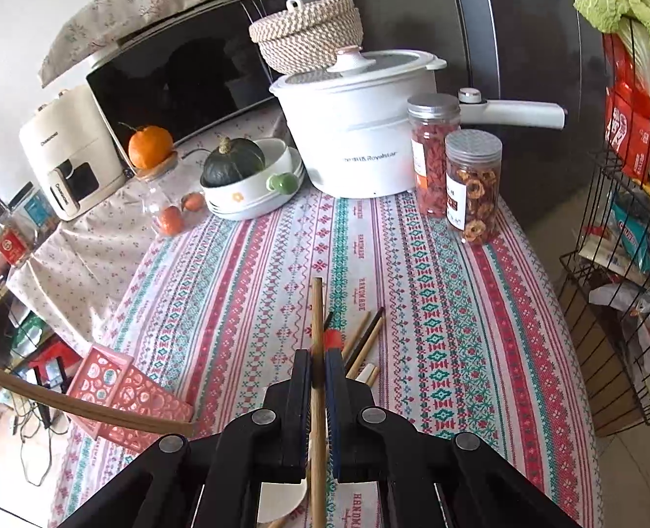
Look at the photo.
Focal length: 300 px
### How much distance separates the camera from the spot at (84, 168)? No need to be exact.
50 cm.

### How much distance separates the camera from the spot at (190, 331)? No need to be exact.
33 cm.

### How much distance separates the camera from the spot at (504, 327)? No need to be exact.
24 cm.

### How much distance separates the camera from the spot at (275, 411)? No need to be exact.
8 cm.

